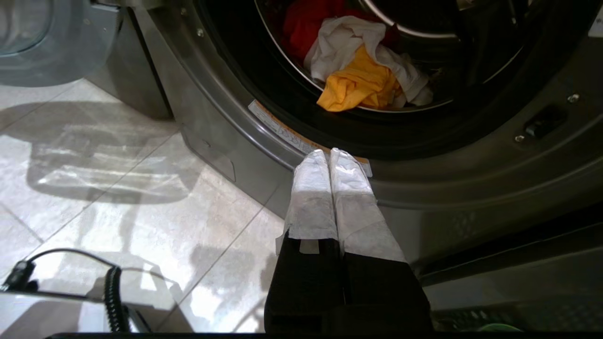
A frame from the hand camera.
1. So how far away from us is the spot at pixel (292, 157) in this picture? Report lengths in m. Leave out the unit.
0.551
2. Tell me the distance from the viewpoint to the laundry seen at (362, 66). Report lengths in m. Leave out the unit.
0.533
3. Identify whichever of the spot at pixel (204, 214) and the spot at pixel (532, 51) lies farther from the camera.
spot at pixel (204, 214)
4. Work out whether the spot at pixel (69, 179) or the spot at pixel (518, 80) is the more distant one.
spot at pixel (69, 179)
